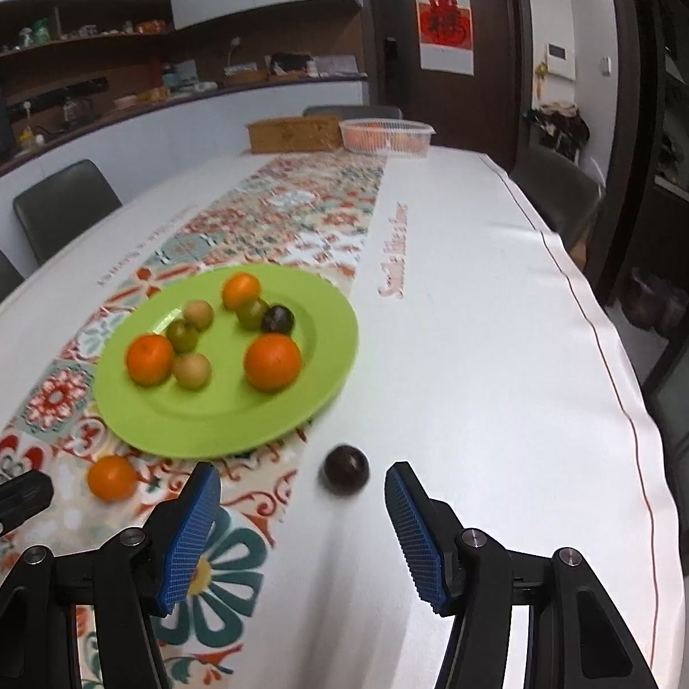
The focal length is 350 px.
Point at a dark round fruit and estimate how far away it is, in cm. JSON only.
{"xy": [347, 471], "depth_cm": 18.6}
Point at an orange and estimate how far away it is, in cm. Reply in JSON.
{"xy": [273, 357], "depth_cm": 22.9}
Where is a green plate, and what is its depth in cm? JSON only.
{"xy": [226, 417], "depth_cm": 23.3}
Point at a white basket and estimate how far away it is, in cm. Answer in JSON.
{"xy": [362, 135], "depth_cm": 75.2}
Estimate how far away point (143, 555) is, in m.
0.070
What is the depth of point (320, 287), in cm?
30.9
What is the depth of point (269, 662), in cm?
13.3
